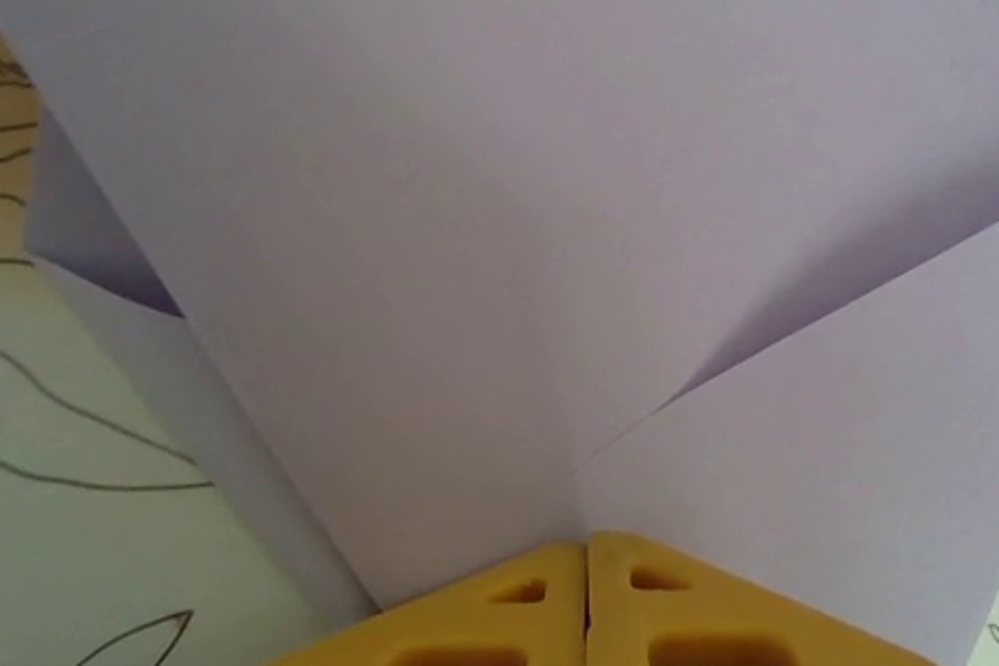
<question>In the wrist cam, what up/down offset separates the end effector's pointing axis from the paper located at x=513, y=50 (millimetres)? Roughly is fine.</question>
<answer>The up/down move of the end effector in its own frame that lines it up with the paper located at x=513, y=50 is 53 mm up.</answer>
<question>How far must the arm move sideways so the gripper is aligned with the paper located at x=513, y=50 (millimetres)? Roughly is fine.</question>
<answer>To line the gripper up with the paper located at x=513, y=50, it needs to move 7 mm to the left.</answer>
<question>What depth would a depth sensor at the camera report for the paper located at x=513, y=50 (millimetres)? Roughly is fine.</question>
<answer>The camera is separated from the paper located at x=513, y=50 by 78 mm.</answer>
